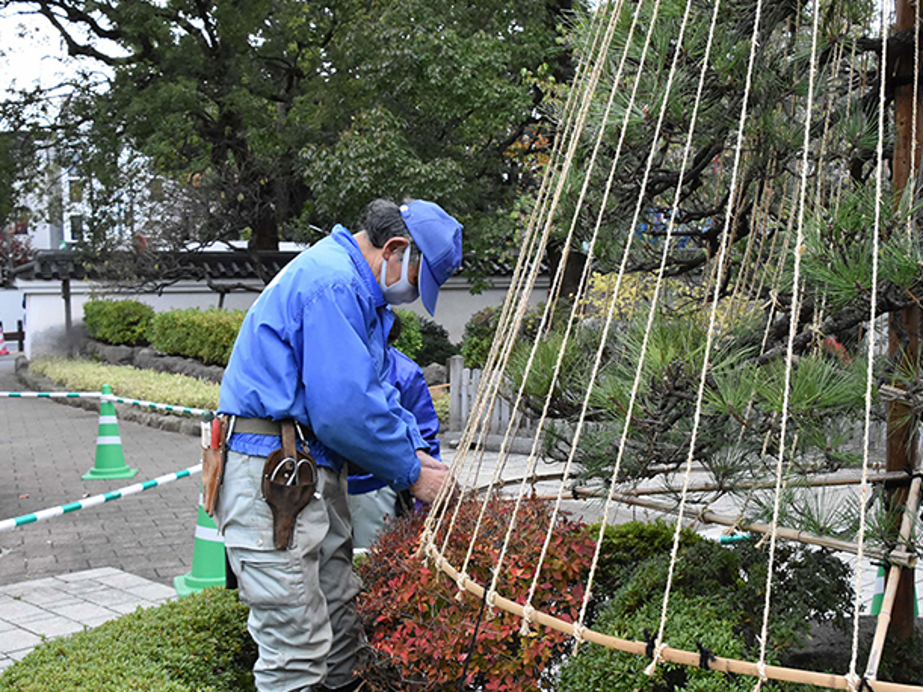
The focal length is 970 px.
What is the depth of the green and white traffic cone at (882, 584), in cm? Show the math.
Edges: (878, 564), (877, 615)
Real size ≈ 19.5 cm
Apparent size = √((878 - 877)² + (615 - 564)²) = 51 px
Depth = focal length × real size / apparent size = 970 × 19.5 / 51 = 370.9 cm
